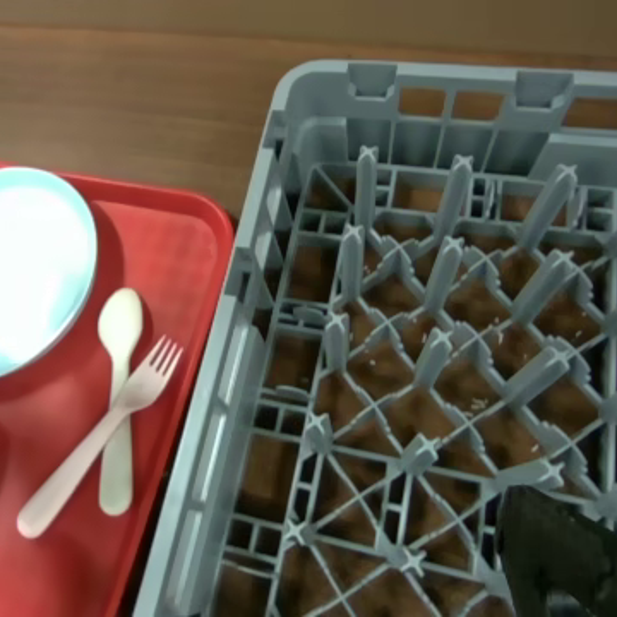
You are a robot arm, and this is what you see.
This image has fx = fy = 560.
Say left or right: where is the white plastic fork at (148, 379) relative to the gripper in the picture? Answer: Left.
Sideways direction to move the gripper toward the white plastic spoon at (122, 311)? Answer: Left.
